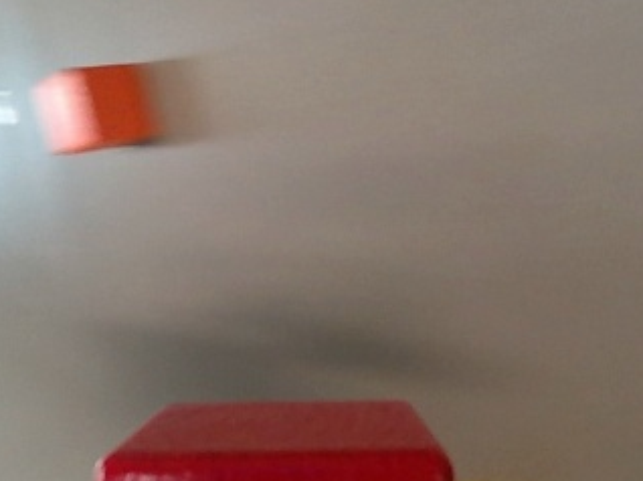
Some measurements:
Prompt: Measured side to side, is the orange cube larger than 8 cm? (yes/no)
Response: no

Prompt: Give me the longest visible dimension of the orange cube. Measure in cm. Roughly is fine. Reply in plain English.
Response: Taking its longest dimension, the orange cube measures about 8 cm.

